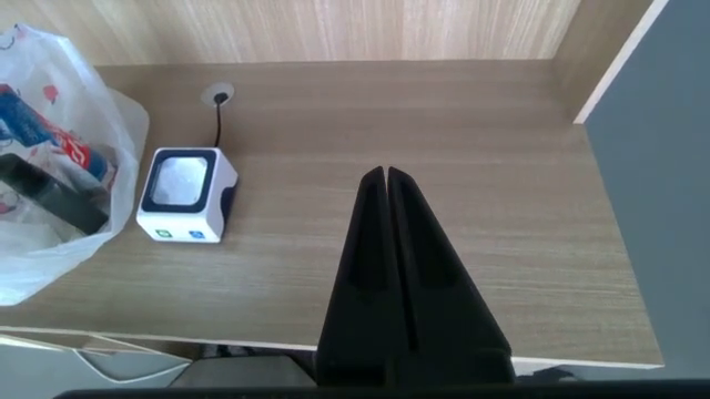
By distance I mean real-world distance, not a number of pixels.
the spot at x=452, y=32 → the spot at x=97, y=139 length: 57.8 centimetres
the spot at x=91, y=308 camera distance: 44.6 centimetres
the spot at x=156, y=190 depth estimate: 45.8 centimetres
depth at the spot at x=452, y=32: 58.6 centimetres
real distance the spot at x=156, y=190 to the spot at x=2, y=307: 24.3 centimetres
